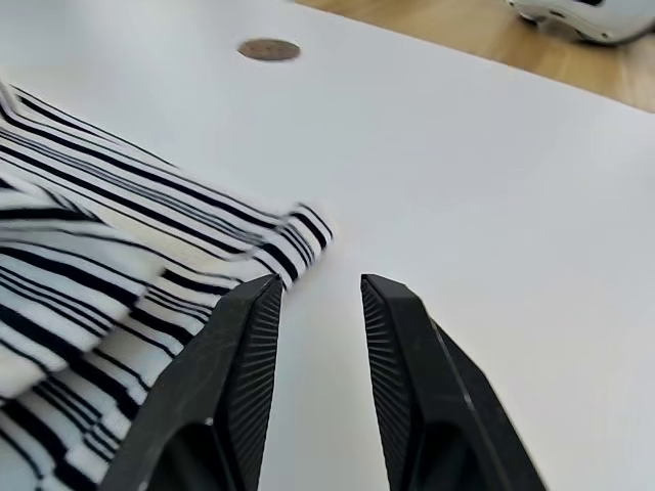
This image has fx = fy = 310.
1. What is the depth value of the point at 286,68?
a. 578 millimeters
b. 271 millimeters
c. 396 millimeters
b.
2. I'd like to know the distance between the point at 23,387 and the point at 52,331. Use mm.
17 millimeters.
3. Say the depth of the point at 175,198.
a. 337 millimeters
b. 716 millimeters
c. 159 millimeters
c.
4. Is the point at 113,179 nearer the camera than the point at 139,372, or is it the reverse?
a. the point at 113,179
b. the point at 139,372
b.
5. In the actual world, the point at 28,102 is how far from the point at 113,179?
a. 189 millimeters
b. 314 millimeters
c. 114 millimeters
c.
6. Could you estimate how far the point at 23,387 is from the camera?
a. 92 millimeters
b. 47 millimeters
a.
